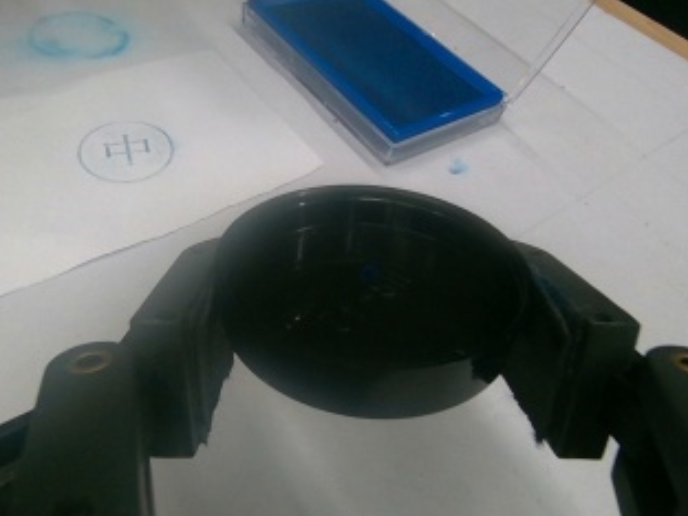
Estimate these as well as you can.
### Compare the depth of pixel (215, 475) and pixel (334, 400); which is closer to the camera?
Pixel (334, 400), by the look of it.

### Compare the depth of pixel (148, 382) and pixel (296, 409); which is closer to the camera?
Pixel (148, 382), by the look of it.

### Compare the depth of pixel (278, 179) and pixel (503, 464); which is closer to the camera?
Pixel (503, 464), by the look of it.

